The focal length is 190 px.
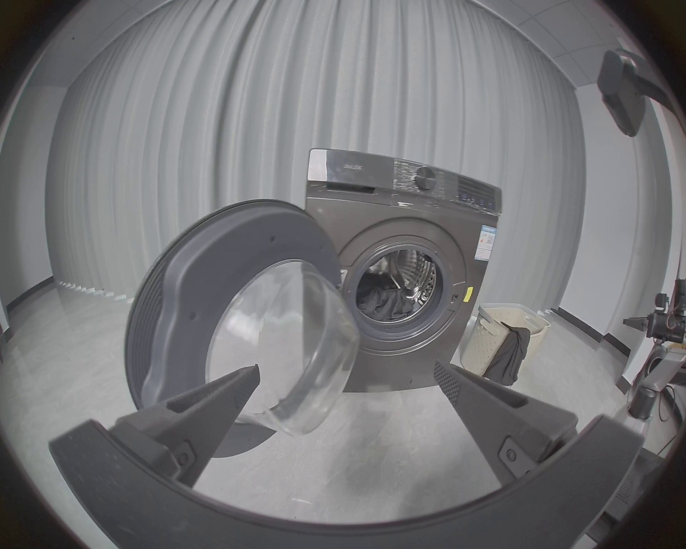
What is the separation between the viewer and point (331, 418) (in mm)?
576

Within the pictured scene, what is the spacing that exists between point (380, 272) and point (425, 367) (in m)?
0.442

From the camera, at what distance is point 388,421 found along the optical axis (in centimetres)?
57.3

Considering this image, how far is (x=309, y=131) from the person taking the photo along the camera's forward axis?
0.782 meters

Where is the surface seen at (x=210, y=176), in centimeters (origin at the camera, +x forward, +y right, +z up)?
(77.6, -68.5, 50.6)

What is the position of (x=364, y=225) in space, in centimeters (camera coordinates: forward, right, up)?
(46.5, 5.7, 12.3)

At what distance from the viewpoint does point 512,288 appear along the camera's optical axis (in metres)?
1.214

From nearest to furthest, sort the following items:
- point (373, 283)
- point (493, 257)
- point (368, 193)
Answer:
point (368, 193) → point (373, 283) → point (493, 257)

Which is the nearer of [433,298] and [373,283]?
[433,298]

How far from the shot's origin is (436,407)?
2.040 feet

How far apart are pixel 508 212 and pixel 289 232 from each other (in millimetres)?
1491

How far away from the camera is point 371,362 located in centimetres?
62.2

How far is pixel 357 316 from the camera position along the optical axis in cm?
56.0

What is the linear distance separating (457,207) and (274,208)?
18.70 inches

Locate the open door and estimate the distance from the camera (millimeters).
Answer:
(243, 315), 200 millimeters

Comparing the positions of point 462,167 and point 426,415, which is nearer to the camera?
point 426,415

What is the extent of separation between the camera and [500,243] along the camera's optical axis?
3.558 ft

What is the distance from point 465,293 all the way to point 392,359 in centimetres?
34.2
